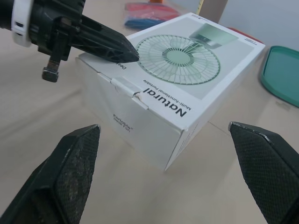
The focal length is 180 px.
(1) Now find how far the fan box at pixel (186, 100) is from the surface at (127, 172).
A. 53 millimeters
B. 110 millimeters
Solution: B
(2) Check which of the fan box at pixel (186, 100) and the surface at (203, 52) is farther from the camera.
A. the fan box at pixel (186, 100)
B. the surface at (203, 52)
Solution: B
(3) Okay, the surface at (154, 138) versus the surface at (190, 146): which one's closer to the camera?
A. the surface at (154, 138)
B. the surface at (190, 146)
Solution: A
(4) Estimate the real-world distance between the surface at (154, 138) and the surface at (123, 53).
A. 98 millimeters
B. 189 millimeters
Solution: A
(5) Which one is more in the foreground, the surface at (264, 140) or the surface at (123, 53)?
A. the surface at (123, 53)
B. the surface at (264, 140)
Solution: B
(6) What's the range from the camera to the surface at (177, 25)?
A. 145 millimeters
B. 72 millimeters
C. 294 millimeters
D. 35 millimeters
Solution: C
